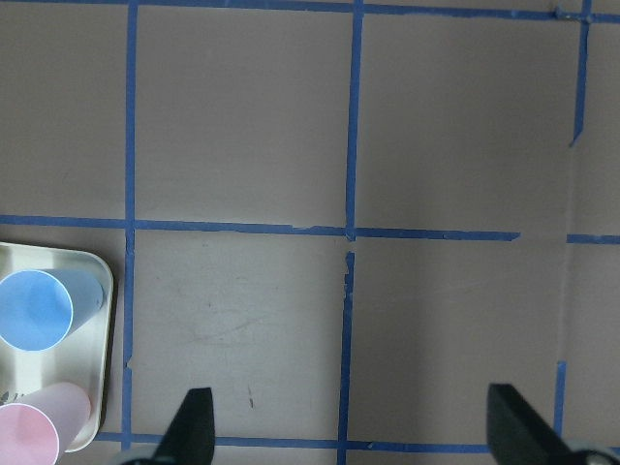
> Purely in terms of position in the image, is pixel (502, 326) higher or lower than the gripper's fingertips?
higher
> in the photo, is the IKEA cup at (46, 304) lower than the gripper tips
no
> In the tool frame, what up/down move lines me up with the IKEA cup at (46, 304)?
down by 4.8 centimetres
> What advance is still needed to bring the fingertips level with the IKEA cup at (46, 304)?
approx. 30.1 centimetres
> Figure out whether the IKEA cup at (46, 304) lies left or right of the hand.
left
